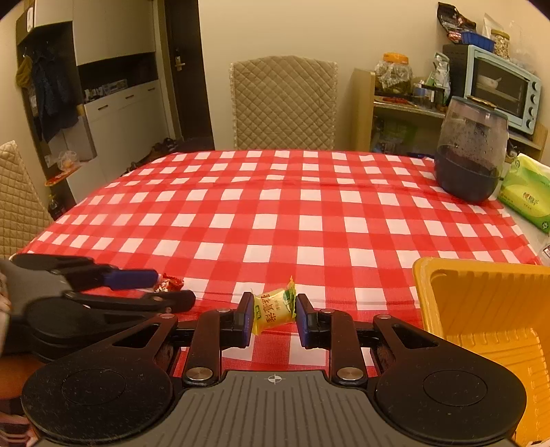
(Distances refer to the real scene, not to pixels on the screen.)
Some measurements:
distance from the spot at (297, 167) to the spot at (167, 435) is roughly 43 centimeters
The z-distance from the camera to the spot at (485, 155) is 27 centimeters.
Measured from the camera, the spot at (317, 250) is 27 centimeters away.
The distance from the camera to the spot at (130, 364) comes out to 5 centimeters.
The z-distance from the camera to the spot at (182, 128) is 289 centimeters.
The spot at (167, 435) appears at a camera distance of 4 centimeters.
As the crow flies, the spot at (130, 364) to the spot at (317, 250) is 23 centimeters.
